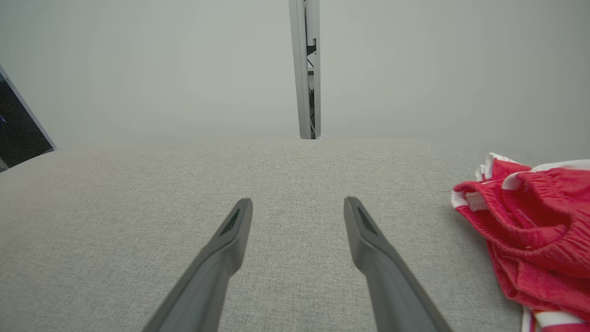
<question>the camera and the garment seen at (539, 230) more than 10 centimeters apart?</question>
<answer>Yes.</answer>
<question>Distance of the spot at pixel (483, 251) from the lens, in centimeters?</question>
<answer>18.6 centimeters.</answer>
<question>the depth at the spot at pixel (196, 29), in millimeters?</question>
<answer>516 millimeters.</answer>
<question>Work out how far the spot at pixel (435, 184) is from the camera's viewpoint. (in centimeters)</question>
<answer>26.4 centimeters.</answer>
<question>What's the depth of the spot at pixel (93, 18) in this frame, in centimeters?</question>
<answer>52.7 centimeters.</answer>
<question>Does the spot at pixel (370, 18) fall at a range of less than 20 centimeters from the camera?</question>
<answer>No.</answer>
